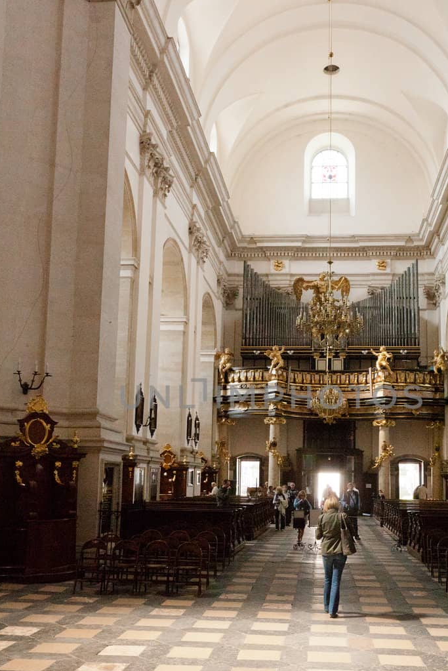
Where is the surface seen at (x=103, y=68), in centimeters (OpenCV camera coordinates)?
(-192, -430, 1205)

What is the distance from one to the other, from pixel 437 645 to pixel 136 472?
10093mm

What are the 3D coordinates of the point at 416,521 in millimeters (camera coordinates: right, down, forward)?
(3536, 3403, 12628)

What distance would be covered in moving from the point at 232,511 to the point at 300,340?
1714 centimetres

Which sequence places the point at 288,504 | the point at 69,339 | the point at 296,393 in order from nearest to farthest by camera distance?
1. the point at 69,339
2. the point at 288,504
3. the point at 296,393

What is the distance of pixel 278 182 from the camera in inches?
1223

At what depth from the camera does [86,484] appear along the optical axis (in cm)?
1037

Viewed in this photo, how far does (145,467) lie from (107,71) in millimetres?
8295

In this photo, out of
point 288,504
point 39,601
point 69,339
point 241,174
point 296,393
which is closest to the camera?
point 39,601

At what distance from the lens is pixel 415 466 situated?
93.8ft

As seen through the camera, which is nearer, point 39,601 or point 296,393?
point 39,601

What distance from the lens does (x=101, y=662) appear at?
5.30 m

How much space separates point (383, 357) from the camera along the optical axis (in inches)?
994

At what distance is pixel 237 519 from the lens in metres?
12.9

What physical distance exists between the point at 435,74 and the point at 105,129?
48.6ft

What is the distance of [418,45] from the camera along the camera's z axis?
22283 millimetres

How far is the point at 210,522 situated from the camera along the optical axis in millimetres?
11557

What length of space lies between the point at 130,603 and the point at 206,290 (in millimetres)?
17784

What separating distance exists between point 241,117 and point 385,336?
9959 millimetres

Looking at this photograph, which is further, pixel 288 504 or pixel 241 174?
pixel 241 174

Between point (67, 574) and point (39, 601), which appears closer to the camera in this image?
point (39, 601)

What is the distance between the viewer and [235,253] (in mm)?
30158

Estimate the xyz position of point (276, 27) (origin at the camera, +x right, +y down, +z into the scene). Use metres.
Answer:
(1.66, -9.50, 22.84)
